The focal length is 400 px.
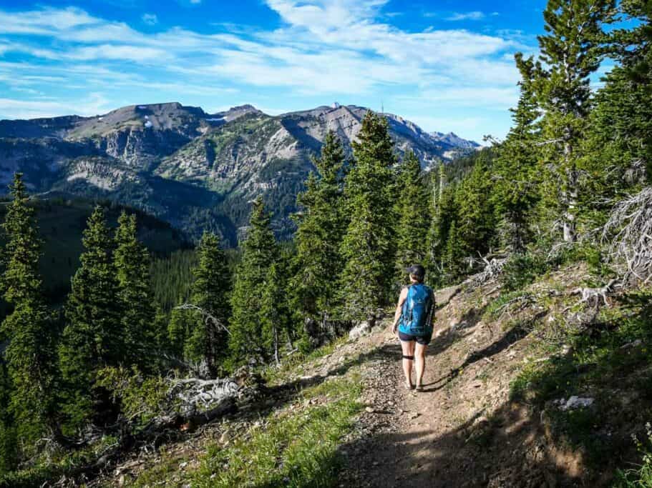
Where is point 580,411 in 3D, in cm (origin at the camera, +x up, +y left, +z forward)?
(-211, -319, 512)

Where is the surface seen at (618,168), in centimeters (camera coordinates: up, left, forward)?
(241, -930, 1296)

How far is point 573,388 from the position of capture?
5.81 metres

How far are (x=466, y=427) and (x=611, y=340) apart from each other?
2.93 meters

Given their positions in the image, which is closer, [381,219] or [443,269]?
[381,219]

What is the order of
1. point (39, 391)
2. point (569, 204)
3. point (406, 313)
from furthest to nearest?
1. point (39, 391)
2. point (569, 204)
3. point (406, 313)

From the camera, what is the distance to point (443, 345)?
12.9m

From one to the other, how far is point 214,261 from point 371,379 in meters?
31.4

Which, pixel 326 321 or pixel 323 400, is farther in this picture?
pixel 326 321

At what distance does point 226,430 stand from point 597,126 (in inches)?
773

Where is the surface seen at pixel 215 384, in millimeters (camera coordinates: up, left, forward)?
(-4247, 3324, 11934)

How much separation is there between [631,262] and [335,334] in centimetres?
2080

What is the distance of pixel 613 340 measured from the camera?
22.9 feet

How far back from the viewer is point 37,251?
27808mm

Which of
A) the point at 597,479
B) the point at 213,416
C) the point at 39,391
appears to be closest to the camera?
the point at 597,479

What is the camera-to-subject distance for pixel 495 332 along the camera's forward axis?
11.3 meters

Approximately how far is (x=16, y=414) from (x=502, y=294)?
1729 inches

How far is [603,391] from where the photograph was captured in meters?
5.37

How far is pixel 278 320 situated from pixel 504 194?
22595 millimetres

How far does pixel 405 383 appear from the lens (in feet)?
33.9

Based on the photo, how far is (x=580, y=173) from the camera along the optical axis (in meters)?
22.4

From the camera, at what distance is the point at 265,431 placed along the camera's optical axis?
910 centimetres

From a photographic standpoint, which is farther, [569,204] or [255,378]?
[569,204]
